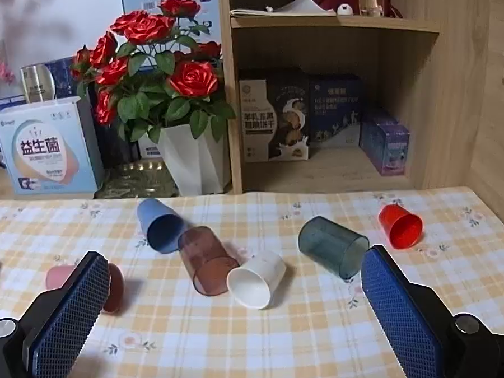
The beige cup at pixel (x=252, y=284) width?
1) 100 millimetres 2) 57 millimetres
2
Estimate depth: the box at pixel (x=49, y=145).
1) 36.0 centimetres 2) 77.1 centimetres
2
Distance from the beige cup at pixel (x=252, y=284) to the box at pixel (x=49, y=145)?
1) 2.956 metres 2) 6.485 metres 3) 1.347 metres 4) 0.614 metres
4
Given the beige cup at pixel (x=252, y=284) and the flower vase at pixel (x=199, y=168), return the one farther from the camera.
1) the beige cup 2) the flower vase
2
